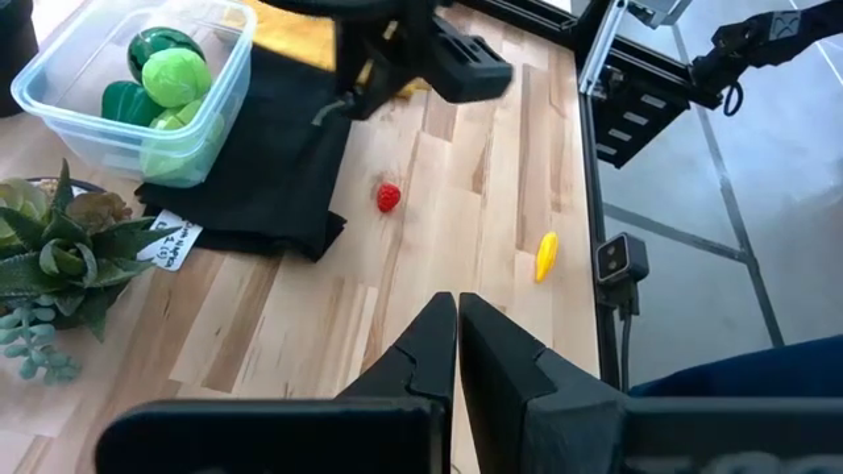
Operator: Which side of centre, left or right, is the only one the part of the black cloth at pixel (258, 203) is absent from?
Robot: right
Operator: Someone directly in front of the camera, looking back at it, wants to face the light green cabbage ball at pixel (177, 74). Should they turn left or right?
Robot: right
Operator: If the robot shifts sideways to the camera's right, does it go away from or toward the light green cabbage ball?
Robot: away from
